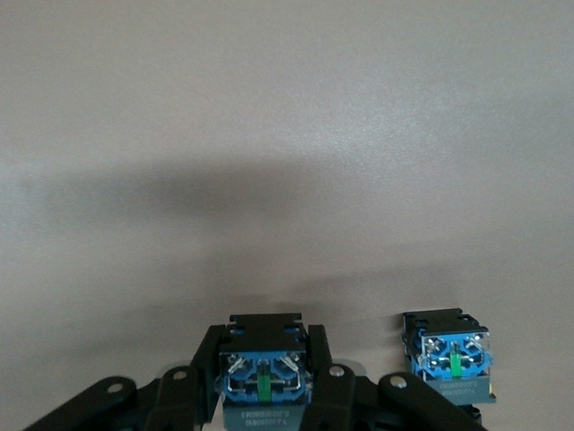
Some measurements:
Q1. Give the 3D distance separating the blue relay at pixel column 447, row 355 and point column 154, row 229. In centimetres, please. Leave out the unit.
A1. 16.1

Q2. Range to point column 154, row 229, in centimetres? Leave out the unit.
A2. 18.4

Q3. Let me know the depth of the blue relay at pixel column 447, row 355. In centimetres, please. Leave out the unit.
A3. 16.6

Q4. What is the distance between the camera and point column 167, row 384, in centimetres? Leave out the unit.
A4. 11.0

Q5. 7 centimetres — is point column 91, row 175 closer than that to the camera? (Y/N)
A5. N

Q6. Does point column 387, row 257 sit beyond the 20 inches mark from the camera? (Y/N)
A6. N

